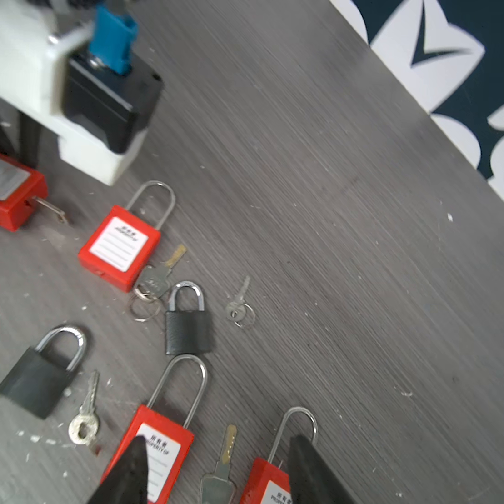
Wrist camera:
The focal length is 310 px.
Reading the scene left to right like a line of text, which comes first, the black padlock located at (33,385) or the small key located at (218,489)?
the black padlock

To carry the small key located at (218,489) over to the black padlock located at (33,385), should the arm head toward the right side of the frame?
no

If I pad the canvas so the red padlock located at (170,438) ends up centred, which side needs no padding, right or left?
right

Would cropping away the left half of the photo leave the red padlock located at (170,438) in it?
no

